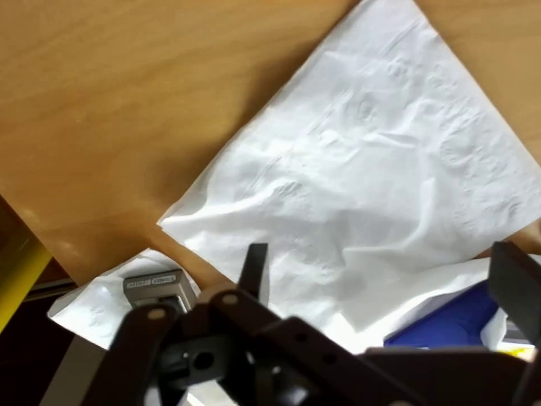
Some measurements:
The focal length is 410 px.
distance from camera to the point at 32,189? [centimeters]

It's about 23.0 cm away.

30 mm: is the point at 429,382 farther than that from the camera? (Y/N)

Y

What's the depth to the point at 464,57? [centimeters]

18.0 cm, roughly.

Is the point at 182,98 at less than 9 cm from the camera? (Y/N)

N

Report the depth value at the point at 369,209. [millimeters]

It's roughly 223 mm from the lens.

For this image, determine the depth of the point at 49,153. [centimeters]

Looks like 21.7 cm.

